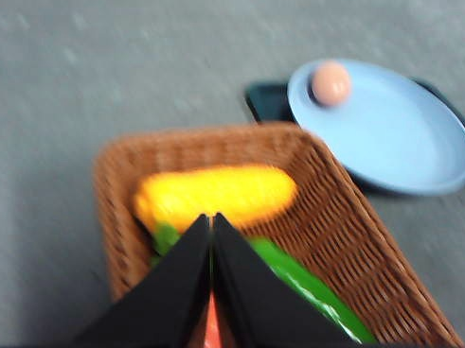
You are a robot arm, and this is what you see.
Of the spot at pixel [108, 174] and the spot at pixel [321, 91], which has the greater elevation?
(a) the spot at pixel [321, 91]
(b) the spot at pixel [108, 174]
b
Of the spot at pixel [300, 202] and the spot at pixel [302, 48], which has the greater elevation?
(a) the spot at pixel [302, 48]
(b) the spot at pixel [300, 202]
b
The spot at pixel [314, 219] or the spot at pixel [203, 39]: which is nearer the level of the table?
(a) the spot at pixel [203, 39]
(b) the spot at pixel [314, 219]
a
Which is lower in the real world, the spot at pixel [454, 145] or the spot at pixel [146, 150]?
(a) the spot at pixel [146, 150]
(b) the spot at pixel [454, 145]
b
